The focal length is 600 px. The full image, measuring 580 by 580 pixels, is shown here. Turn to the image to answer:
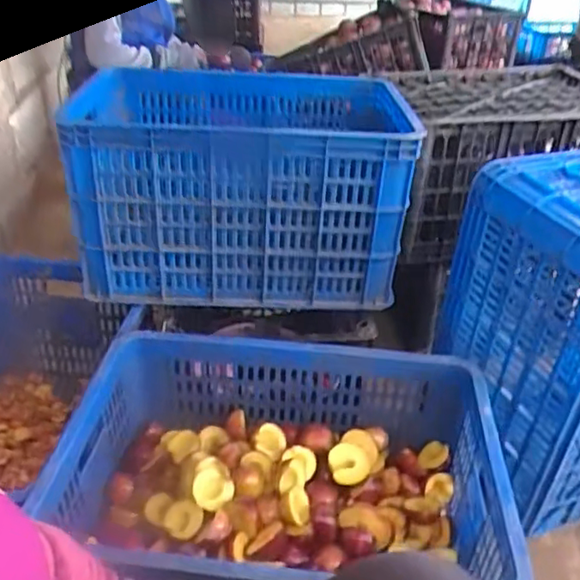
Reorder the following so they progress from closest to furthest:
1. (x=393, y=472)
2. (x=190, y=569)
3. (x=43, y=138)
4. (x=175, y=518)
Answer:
(x=190, y=569)
(x=175, y=518)
(x=393, y=472)
(x=43, y=138)

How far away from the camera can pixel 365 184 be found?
2.817 ft

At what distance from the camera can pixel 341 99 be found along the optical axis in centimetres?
103.8

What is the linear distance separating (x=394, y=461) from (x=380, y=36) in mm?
1001

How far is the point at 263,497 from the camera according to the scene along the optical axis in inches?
32.65

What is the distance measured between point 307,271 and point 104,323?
425 millimetres

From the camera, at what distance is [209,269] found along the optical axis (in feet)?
3.08

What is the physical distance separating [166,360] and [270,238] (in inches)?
9.77

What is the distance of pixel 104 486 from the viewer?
0.85 meters

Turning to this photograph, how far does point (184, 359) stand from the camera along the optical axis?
0.92 metres

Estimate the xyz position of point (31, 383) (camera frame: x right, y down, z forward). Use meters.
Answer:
(-0.503, 0.181, 1.158)

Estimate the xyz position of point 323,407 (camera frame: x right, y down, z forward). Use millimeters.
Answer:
(53, 188, 958)

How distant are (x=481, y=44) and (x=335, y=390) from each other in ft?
2.90

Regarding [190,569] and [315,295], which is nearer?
[190,569]

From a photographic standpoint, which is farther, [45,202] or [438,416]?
[45,202]

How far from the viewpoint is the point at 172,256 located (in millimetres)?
913

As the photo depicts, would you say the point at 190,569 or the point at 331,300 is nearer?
the point at 190,569

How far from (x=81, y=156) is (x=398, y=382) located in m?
0.55

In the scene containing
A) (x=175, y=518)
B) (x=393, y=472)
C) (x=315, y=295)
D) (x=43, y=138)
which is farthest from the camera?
(x=43, y=138)

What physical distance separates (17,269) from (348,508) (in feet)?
2.35

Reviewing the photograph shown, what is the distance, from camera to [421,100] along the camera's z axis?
3.446ft

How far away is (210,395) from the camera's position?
37.43 inches

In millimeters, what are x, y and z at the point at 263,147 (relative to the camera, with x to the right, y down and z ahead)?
(-35, -194, 808)
